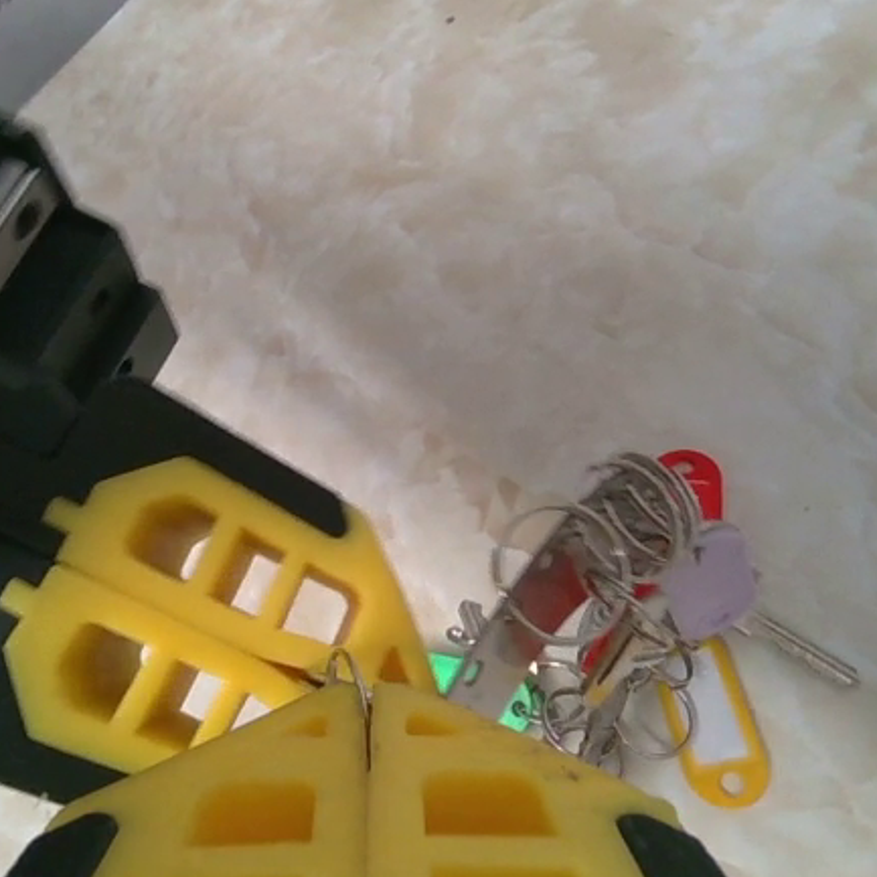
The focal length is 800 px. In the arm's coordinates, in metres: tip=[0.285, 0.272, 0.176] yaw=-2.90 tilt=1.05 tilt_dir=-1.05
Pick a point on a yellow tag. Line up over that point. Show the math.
Yellow tag: pixel (726, 744)
Spot straight below the gripper: (620, 824)
Gap right in the image ≈ 0.031 m
Gap up in the image ≈ 0.018 m
Image right, in the arm's axes = (cos(yaw), sin(yaw)) = (cos(-2.90), sin(-2.90)) = (-0.971, -0.239)
Image up, in the arm's axes = (-sin(yaw), cos(yaw)) = (0.239, -0.971)
Move = gap right · image right + gap up · image up = 0.031 · (-0.971, -0.239) + 0.018 · (0.239, -0.971) = (-0.026, -0.025) m
New position = tip + move = (0.285, 0.272) + (-0.026, -0.025) = (0.259, 0.247) m
Length of the move = √((-0.026)² + (-0.025)²) = 0.036 m
Already lined up (within 0.02 m)? 0.036 ≥ 0.02, so no
